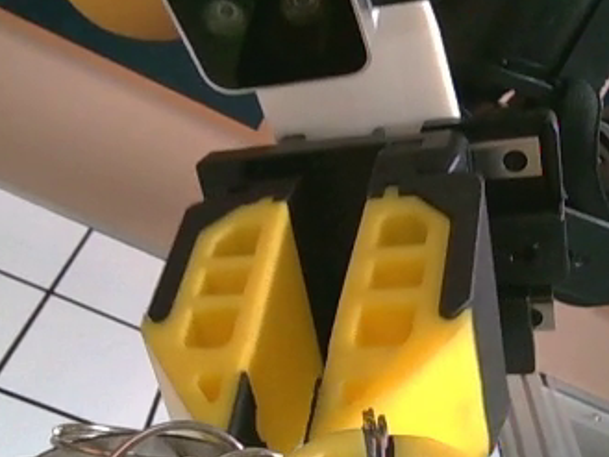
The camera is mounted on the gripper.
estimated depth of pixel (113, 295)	58.4cm
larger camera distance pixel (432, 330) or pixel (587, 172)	pixel (587, 172)
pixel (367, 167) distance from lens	18.1cm
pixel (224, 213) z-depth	17.3cm
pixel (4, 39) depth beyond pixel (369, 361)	51.7cm
